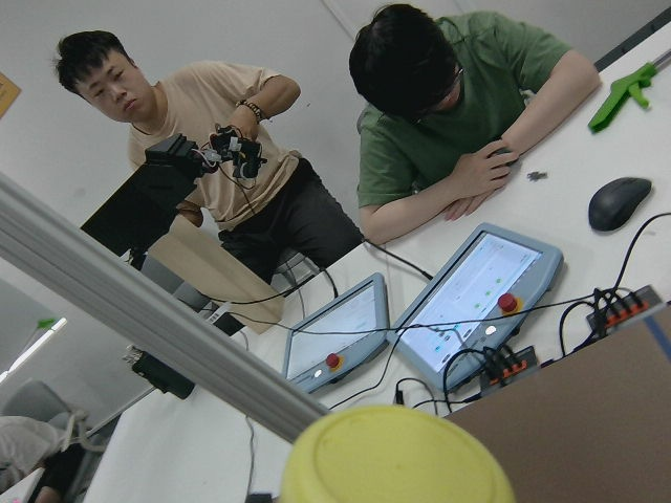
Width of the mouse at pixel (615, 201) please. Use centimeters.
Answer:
6.0 centimeters
